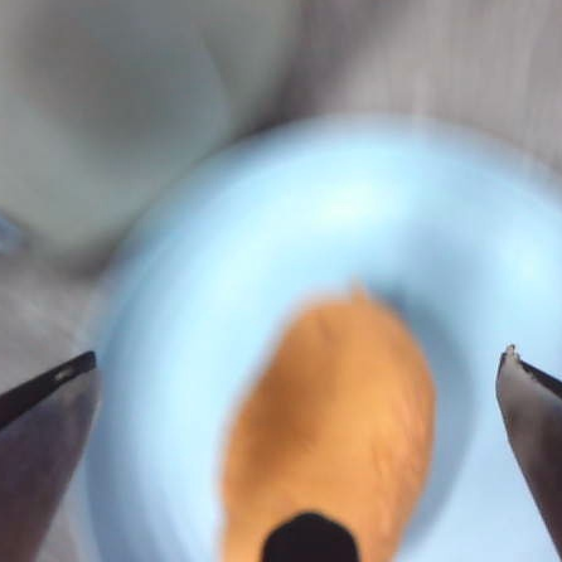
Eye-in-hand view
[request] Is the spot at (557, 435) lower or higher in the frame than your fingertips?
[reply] lower
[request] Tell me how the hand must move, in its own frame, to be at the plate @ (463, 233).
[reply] 6.1 cm right; 0.4 cm up; 8.6 cm forward
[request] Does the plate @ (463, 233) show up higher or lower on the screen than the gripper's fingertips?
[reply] higher
